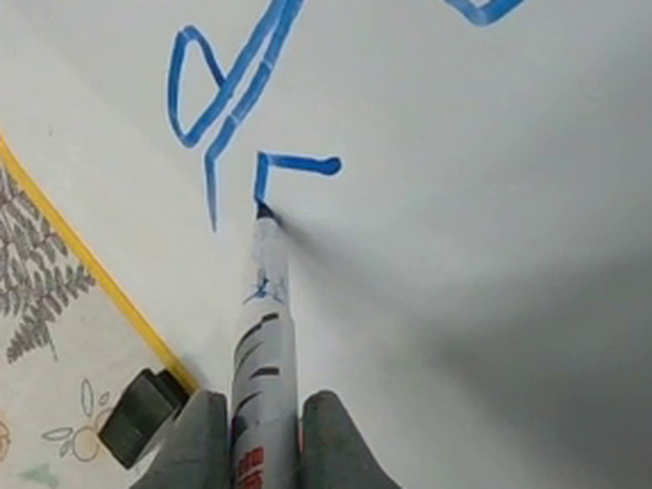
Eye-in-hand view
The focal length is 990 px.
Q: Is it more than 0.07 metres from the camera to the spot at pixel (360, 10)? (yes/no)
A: Yes
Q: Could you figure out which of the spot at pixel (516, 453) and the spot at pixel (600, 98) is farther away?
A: The spot at pixel (516, 453)
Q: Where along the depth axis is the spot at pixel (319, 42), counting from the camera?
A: Around 0.159 metres
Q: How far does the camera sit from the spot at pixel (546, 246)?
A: Around 0.144 metres
